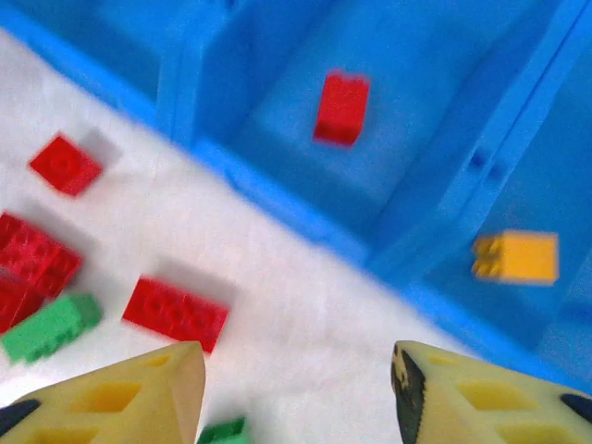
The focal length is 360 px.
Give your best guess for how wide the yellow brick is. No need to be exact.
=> 4 cm
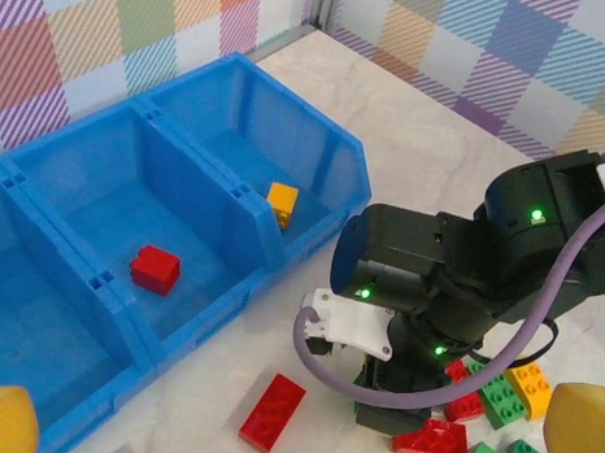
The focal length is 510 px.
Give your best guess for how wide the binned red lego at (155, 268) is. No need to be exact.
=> 5 cm
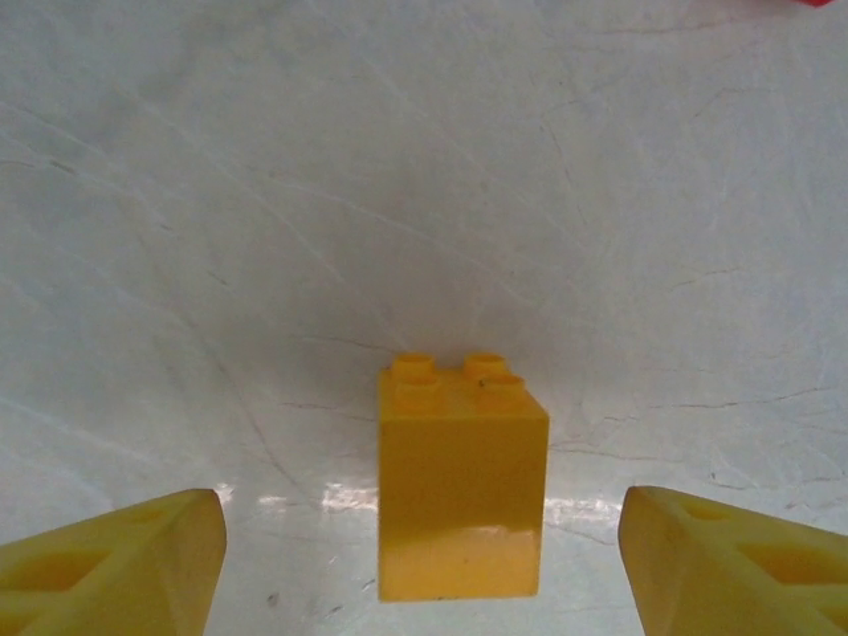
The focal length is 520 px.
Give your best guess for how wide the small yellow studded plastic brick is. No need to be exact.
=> 3 cm
